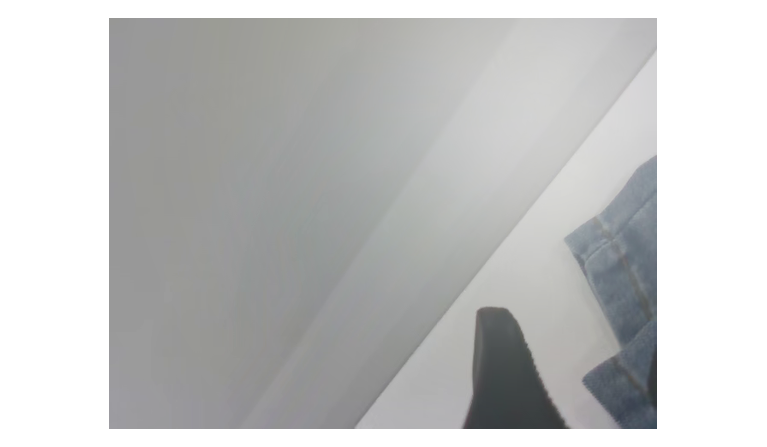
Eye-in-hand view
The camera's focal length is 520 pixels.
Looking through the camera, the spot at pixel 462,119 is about 29.0 centimeters away.
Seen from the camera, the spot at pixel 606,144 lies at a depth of 24.9 centimeters.
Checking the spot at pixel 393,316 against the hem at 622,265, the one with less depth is the hem at 622,265.
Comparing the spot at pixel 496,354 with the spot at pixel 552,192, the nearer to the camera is the spot at pixel 496,354.
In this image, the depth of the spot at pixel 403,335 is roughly 29.6 centimeters.
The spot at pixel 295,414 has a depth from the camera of 33.2 centimeters.
